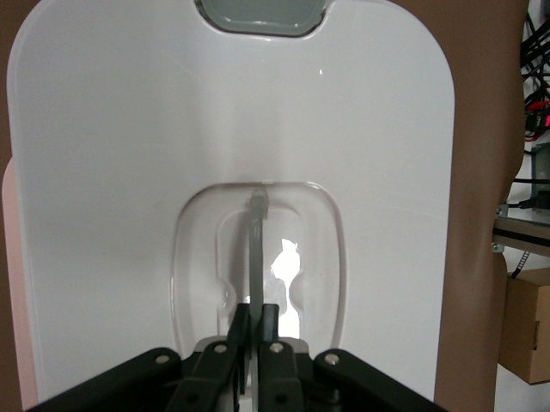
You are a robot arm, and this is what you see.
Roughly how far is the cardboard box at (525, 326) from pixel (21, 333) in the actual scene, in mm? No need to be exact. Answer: Roughly 683 mm.
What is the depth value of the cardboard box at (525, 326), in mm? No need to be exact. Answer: Maybe 555 mm.
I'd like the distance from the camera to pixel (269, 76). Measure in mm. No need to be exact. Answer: 181 mm or so.
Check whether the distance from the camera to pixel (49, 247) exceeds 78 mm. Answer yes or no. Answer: yes
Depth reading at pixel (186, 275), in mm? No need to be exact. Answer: About 193 mm.
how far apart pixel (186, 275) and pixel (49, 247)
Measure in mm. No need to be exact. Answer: They're about 73 mm apart.
